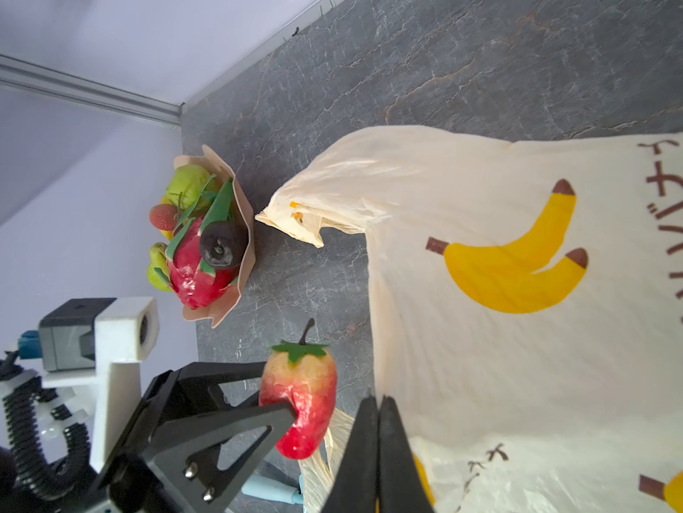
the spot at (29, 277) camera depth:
0.537m.
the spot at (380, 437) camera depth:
0.076m.
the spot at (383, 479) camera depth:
0.064m.
